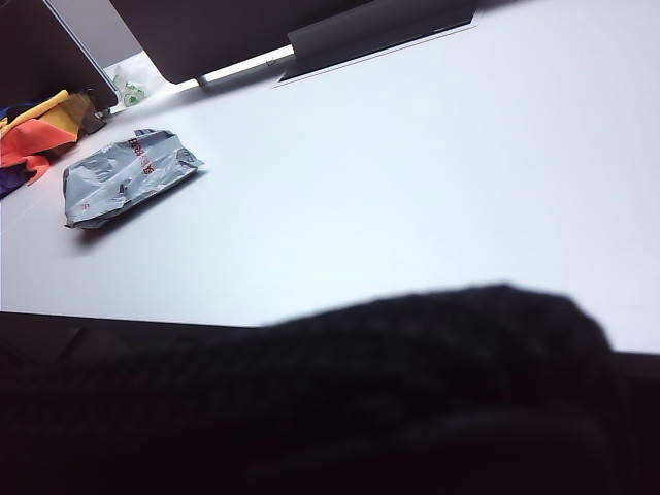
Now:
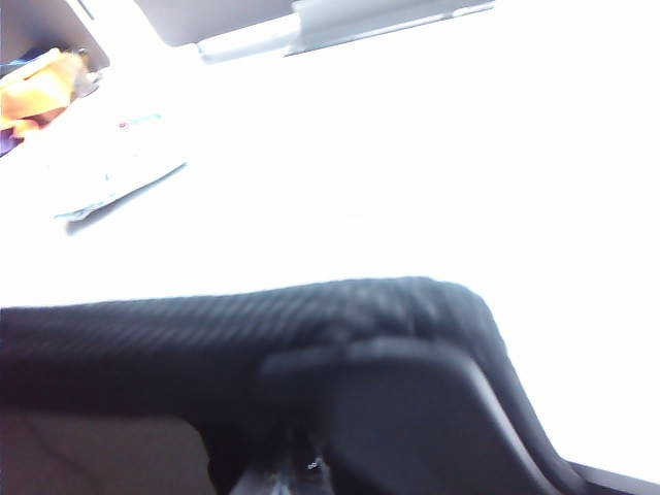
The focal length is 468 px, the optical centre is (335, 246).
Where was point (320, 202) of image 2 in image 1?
[321, 186]
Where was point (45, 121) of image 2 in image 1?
[55, 157]
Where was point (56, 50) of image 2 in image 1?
[64, 91]
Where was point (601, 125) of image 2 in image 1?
[565, 98]
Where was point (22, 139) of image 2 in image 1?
[33, 173]
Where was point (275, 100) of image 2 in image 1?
[275, 114]
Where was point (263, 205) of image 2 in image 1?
[269, 195]
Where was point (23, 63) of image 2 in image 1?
[33, 104]
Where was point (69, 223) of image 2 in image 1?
[86, 231]
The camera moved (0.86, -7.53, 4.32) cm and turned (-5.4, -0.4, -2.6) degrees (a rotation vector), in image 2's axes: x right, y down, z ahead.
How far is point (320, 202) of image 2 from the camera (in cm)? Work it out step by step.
Same point in image 1: (321, 186)
Lens distortion: small
Corrected for the turn = (321, 186) rotated by (5.4, 0.4, 2.6) degrees = (328, 140)
Shift in y = 140 - 202 = -62 px
Pixels from centre = 140 - 246 = -106 px
Depth = (focal length * move down - pixels from centre * move ahead) / shift = (468 * (-7.53) - (-106) * 4.32) / (-62) = (-3524.04 - (-457.92)) / (-62) = -3066.12 / (-62) = 49.5 cm
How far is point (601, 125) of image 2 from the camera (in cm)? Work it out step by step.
Same point in image 1: (565, 98)
Lens distortion: small
Corrected for the turn = (565, 98) rotated by (5.4, 0.4, 2.6) degrees = (585, 58)
Shift in y = 58 - 125 = -67 px
Pixels from centre = 58 - 246 = -188 px
Depth = (focal length * move down - pixels from centre * move ahead) / shift = (468 * (-7.53) - (-188) * 4.32) / (-67) = (-3524.04 - (-812.16)) / (-67) = -2711.88 / (-67) = 40.5 cm
